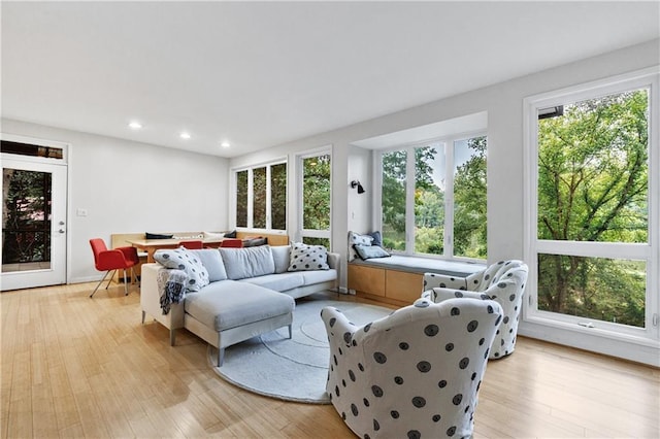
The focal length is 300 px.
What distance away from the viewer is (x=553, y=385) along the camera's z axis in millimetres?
2158

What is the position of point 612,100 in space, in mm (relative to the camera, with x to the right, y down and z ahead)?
(2580, -1089, 2775)

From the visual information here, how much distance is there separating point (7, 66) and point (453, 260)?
17.9 feet

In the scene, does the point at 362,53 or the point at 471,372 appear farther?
the point at 362,53

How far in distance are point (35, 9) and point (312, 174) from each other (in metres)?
3.93

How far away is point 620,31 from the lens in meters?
2.36

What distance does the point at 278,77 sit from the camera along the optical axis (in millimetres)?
3115

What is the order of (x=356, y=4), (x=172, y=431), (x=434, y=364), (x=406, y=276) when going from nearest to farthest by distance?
(x=434, y=364) → (x=172, y=431) → (x=356, y=4) → (x=406, y=276)

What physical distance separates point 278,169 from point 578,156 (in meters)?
4.82

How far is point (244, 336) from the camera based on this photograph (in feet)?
8.30

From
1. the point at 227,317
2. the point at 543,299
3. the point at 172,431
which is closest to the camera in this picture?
the point at 172,431

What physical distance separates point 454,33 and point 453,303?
2115 millimetres

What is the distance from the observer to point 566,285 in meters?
2.98

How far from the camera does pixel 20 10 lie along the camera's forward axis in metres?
2.13

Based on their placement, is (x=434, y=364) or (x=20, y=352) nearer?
(x=434, y=364)

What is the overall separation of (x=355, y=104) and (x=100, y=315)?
13.2 ft

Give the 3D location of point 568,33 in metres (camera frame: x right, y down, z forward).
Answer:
(1.86, -1.45, 2.37)

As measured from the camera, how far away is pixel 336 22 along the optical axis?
222 cm

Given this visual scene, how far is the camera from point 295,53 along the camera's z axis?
104 inches

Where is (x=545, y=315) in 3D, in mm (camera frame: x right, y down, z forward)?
(2148, 963, 3031)

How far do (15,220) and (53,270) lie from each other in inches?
36.9

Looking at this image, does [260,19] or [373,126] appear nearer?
[260,19]

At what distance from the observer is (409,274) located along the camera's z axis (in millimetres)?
3971
